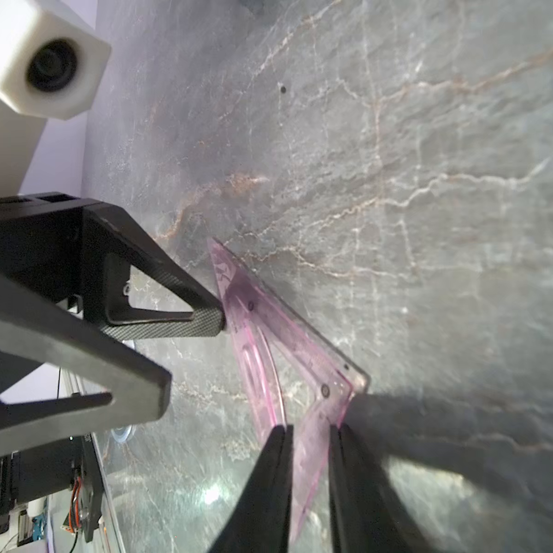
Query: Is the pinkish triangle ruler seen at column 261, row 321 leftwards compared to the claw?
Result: yep
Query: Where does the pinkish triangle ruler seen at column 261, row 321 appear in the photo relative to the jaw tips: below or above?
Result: above
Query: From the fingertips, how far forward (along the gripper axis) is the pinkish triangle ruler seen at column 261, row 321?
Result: 49 millimeters
